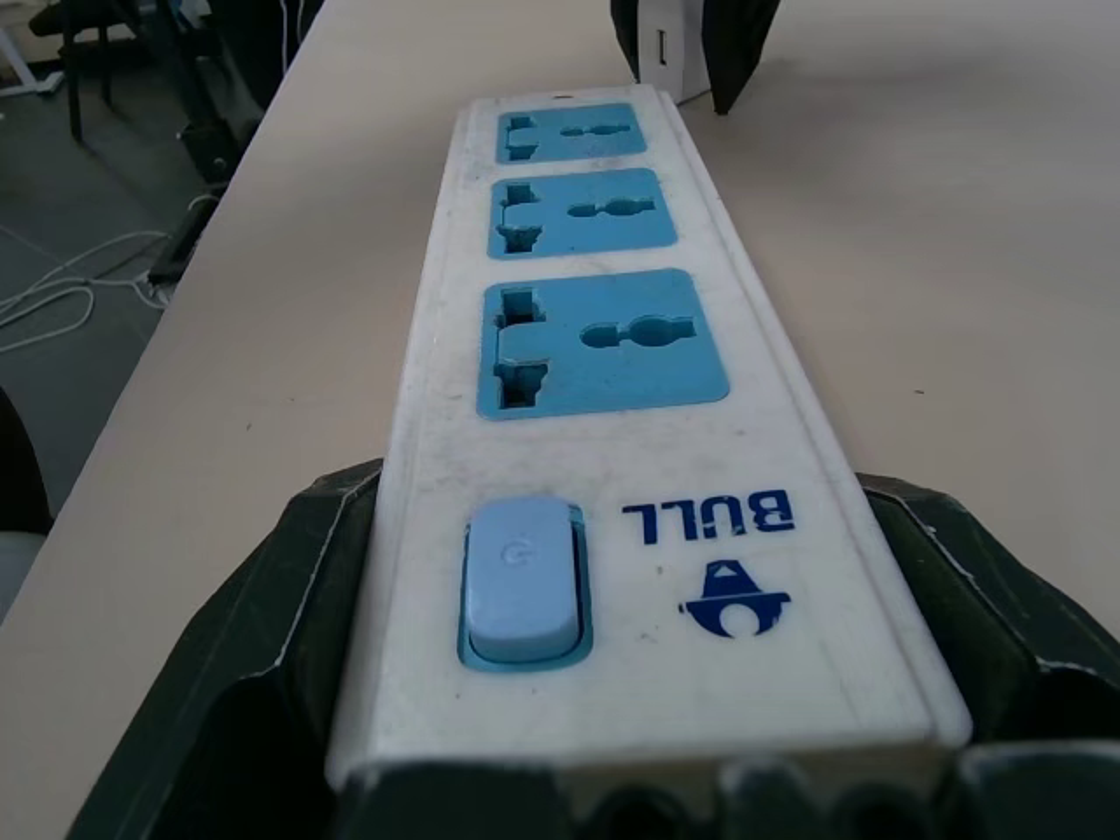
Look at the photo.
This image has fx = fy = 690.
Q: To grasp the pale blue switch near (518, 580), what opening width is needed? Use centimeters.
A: Something like 1.0 centimeters.
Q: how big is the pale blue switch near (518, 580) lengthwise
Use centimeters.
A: It measures roughly 1.6 centimeters.
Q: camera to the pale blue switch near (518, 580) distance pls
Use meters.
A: 0.064 meters.
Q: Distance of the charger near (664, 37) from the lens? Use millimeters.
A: Its depth is about 223 millimeters.
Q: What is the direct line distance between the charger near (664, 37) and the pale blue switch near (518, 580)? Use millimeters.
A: Just about 214 millimeters.
